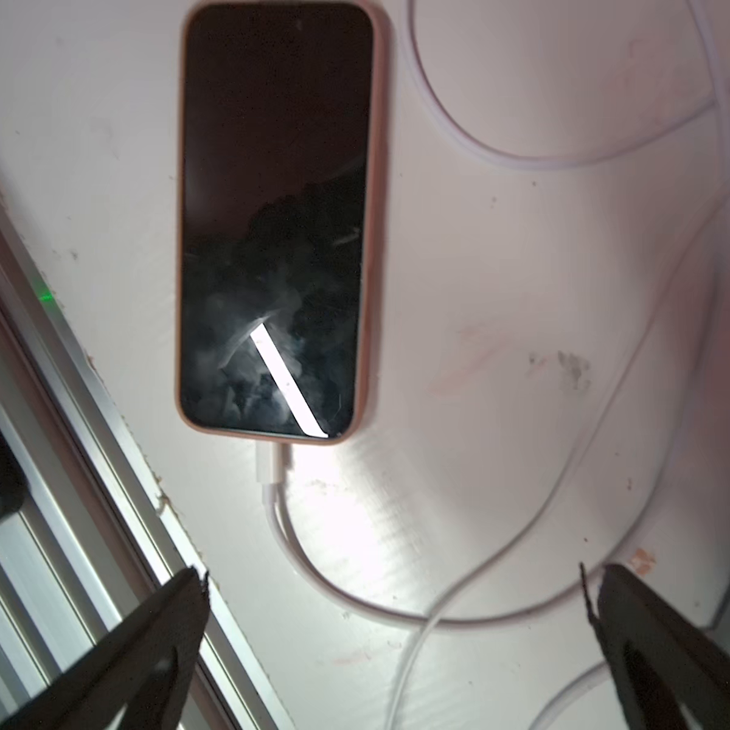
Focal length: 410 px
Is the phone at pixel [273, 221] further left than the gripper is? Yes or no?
Yes.

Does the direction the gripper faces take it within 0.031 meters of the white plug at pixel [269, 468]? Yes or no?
No.

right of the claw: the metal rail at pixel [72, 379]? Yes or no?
No.

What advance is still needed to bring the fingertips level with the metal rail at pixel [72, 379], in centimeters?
Roughly 8.8 centimeters.

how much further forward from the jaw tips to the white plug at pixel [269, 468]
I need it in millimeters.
Roughly 67 millimeters.

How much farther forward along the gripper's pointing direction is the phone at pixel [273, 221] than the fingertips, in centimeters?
Roughly 9.1 centimeters.

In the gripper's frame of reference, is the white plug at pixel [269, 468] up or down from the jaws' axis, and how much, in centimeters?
Down: 2.3 centimeters.

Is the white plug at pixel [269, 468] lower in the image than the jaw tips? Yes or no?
No.

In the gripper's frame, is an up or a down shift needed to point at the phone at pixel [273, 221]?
Up.

